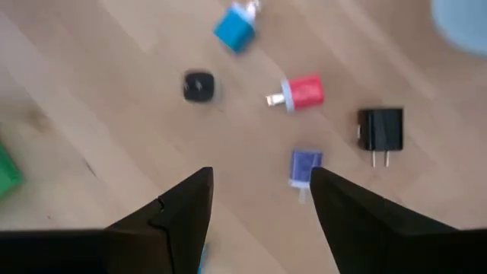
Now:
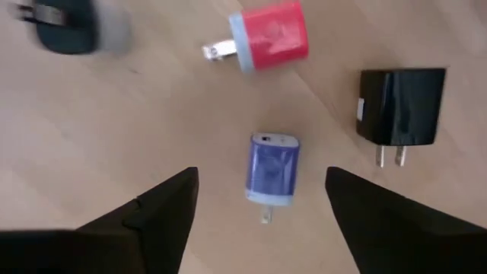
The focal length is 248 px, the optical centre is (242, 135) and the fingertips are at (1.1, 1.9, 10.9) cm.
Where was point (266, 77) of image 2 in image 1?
[302, 115]
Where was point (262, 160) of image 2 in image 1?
[300, 161]
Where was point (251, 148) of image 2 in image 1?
[292, 155]
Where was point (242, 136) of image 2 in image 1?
[286, 149]
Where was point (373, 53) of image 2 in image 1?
[363, 100]
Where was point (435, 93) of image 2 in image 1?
[397, 121]
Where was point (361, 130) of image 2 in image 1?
[359, 144]
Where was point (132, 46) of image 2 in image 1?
[222, 98]
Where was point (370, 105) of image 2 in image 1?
[363, 128]
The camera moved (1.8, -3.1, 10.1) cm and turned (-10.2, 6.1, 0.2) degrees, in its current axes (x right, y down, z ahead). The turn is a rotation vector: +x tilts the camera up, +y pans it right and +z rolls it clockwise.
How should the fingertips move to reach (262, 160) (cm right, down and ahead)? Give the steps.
Match in image 1: (300, 161)
Lens distortion: small
Corrected for the turn = (300, 161) rotated by (10.2, -6.1, -0.2) degrees = (273, 116)
Disparity in y = 116 − 160 = -44 px
Pixels from centre = 116 − 135 = -19 px
Depth = (focal length × move down − pixels from centre × move ahead) / disparity = (248 × (-3.1) − (-19) × 10.1) / (-44) = (-768.8 − (-191.9)) / (-44) = -576.9 / (-44) = 13.1 cm
Right of the camera = (x − centre x) × depth / focal length = (262 − 242) × 13.1 / 248 = 1.1 cm
Down from the camera = (y − centre y) × depth / focal length = (160 − 135) × 13.1 / 248 = 1.3 cm
Offset = (right, down, depth) − fingertips = (1.1, 1.3, 13.1) − (1.1, 1.9, 10.9) = (0.0, -0.6, 2.2) cm
Between the fingers? no
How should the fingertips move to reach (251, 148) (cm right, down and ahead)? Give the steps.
Match in image 1: (292, 155)
Lens distortion: small
Corrected for the turn = (292, 155) rotated by (10.2, -6.1, -0.2) degrees = (265, 111)
Disparity in y = 111 − 148 = -37 px
Pixels from centre = 111 − 135 = -24 px
Depth = (focal length × move down − pixels from centre × move ahead) / disparity = (248 × (-3.1) − (-24) × 10.1) / (-37) = (-768.8 − (-242.4)) / (-37) = -526.4 / (-37) = 14.2 cm
Right of the camera = (x − centre x) × depth / focal length = (251 − 242) × 14.2 / 248 = 0.5 cm
Down from the camera = (y − centre y) × depth / focal length = (148 − 135) × 14.2 / 248 = 0.7 cm
Offset = (right, down, depth) − fingertips = (0.5, 0.7, 14.2) − (1.1, 1.9, 10.9) = (-0.6, -1.2, 3.3) cm
Between the fingers? no
